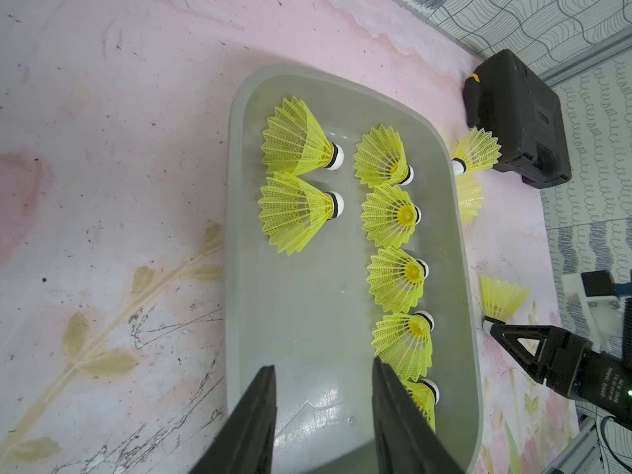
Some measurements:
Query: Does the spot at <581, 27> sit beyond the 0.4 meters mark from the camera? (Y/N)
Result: Y
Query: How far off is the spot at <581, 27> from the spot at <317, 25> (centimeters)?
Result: 57.4
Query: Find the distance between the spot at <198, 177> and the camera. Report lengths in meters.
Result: 0.222
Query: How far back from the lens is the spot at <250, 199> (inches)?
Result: 9.4
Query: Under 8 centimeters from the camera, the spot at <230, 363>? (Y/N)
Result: N
